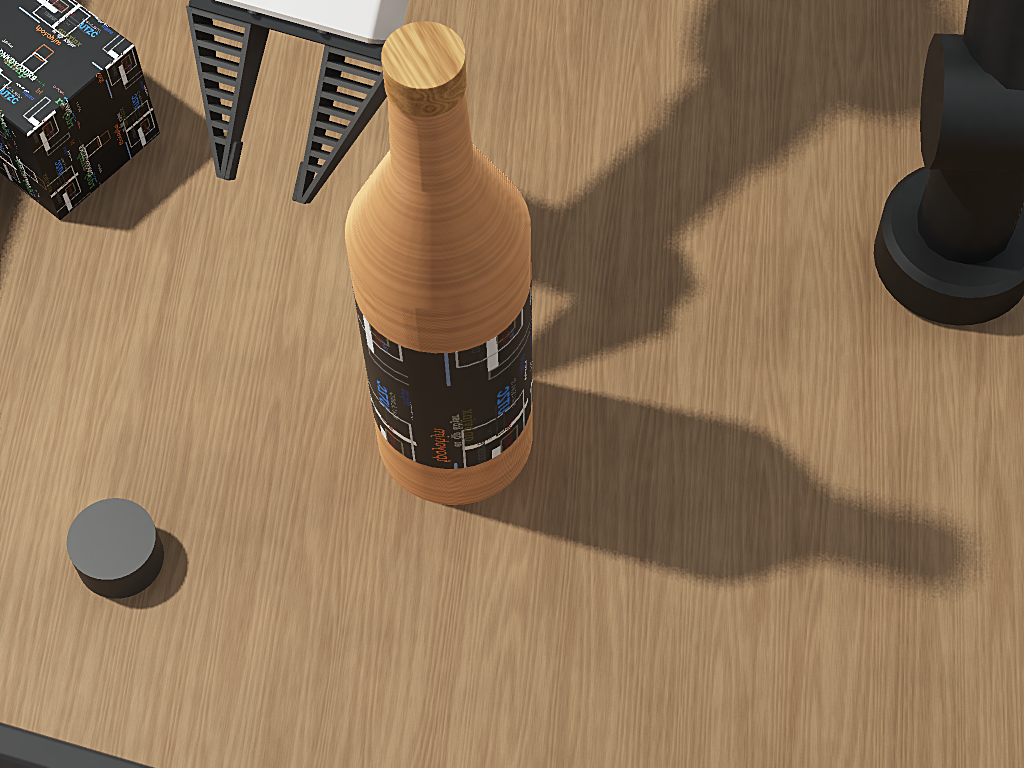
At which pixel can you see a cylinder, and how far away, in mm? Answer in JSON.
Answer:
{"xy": [115, 548], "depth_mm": 925}

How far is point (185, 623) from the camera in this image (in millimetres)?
932

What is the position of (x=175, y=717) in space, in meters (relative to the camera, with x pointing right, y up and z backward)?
(-0.154, -0.152, -0.910)

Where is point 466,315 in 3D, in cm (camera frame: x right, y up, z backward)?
(-1.8, 2.8, -80.3)

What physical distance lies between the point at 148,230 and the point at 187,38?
0.125 metres

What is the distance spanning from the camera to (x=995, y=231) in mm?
954

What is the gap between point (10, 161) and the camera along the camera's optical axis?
102.4cm

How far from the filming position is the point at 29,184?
1030mm

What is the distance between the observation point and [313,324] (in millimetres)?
1007

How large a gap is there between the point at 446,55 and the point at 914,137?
0.419 metres

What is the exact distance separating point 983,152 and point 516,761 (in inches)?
13.50

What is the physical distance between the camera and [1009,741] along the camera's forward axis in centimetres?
90.0

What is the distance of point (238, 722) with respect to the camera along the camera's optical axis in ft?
2.981

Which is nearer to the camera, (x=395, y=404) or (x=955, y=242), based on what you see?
(x=395, y=404)

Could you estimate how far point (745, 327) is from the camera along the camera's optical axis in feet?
3.291

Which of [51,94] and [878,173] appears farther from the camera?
[878,173]

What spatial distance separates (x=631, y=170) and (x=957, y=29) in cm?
20.3

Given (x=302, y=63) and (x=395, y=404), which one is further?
(x=302, y=63)
